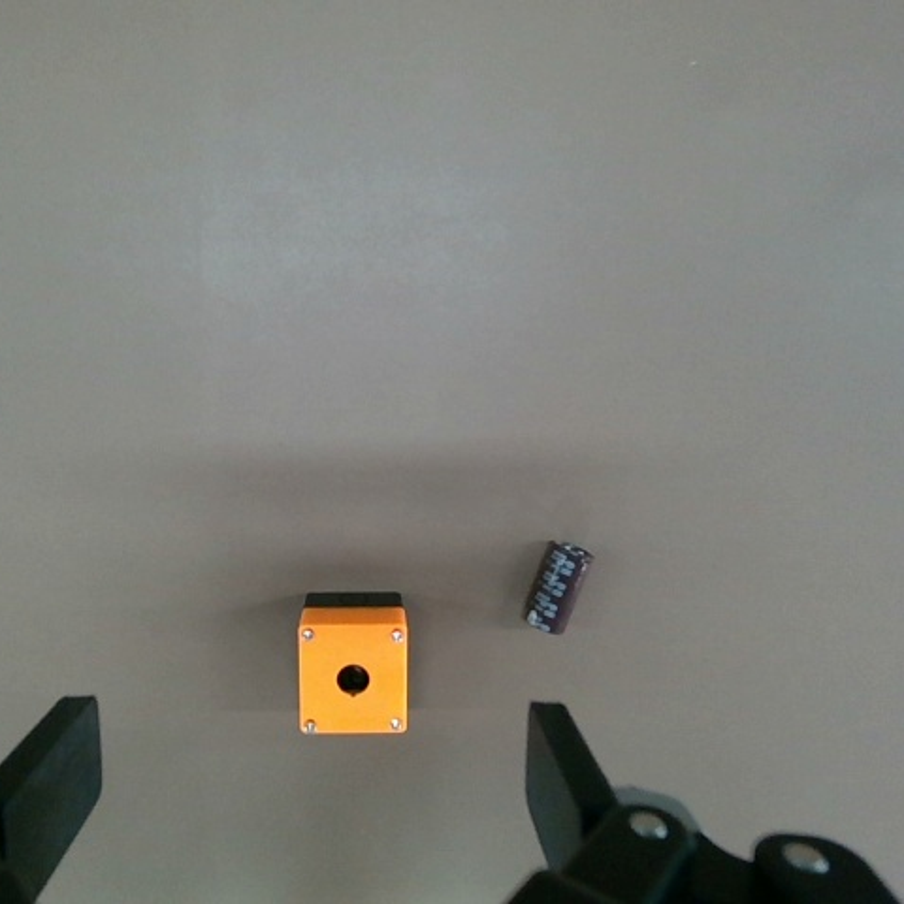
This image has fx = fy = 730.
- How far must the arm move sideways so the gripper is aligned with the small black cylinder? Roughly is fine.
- right by 147mm
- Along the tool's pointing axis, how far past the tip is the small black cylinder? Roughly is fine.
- 344mm
